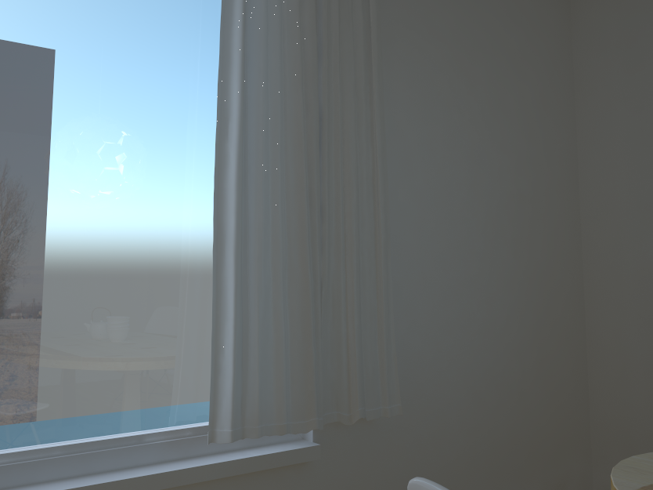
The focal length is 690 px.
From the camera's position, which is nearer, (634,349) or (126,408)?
(126,408)

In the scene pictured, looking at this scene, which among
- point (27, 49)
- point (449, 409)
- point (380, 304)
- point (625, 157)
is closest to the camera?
point (27, 49)

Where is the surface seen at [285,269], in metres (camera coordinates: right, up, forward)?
(-0.14, -0.08, 2.40)

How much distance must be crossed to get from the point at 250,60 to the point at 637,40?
2.07m

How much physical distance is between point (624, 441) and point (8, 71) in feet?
10.2

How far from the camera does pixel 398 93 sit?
2878mm

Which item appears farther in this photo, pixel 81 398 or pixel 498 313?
pixel 498 313

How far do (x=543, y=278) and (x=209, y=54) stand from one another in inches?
76.6

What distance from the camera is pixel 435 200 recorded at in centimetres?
298

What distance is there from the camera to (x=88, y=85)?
221 cm

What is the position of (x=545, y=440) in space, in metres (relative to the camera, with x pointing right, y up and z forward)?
(1.03, -0.91, 3.33)

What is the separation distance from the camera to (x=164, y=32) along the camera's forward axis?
7.77ft

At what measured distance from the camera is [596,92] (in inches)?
139

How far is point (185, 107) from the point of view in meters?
2.40

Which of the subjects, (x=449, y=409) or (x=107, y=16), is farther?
(x=449, y=409)

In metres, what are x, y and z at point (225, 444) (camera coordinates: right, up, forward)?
(-0.34, -0.67, 2.42)

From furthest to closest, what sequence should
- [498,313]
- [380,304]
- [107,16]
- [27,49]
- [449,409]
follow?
[498,313] > [449,409] > [380,304] > [107,16] > [27,49]

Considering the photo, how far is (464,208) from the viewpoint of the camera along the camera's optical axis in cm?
308

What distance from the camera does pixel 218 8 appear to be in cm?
250

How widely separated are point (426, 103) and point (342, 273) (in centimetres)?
91

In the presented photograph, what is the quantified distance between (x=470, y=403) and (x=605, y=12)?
6.89 ft

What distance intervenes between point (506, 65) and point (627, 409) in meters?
1.76

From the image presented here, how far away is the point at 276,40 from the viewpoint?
2.43 metres
